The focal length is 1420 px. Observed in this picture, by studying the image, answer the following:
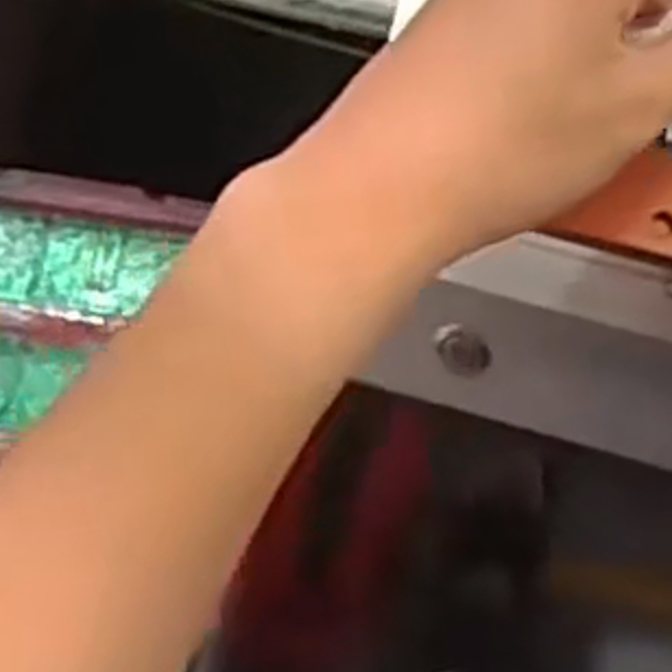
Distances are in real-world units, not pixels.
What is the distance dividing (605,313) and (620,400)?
0.154ft

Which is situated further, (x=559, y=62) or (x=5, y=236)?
(x=5, y=236)

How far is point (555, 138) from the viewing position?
0.354 m

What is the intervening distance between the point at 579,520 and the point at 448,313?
896mm

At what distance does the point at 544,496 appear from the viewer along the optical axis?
136.6cm

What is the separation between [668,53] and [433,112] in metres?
0.069

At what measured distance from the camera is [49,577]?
1.076 feet

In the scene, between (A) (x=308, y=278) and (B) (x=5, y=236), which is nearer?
(A) (x=308, y=278)

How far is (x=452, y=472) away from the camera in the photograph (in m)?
1.338

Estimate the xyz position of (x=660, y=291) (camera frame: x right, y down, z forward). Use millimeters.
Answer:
(112, -15, 483)

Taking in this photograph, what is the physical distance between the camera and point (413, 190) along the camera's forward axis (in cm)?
34.6

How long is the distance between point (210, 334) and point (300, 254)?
2.8 cm

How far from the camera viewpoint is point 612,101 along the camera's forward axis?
36.0cm

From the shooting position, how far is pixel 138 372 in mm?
338

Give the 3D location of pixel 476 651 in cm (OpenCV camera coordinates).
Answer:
(13.4, 29.6, 136.4)

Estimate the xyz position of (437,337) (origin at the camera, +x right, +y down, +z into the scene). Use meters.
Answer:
(0.037, 0.000, 0.517)

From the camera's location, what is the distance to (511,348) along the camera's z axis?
1.689ft

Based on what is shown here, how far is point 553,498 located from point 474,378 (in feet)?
2.876

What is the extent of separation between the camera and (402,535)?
1330 mm

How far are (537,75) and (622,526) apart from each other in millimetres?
1067
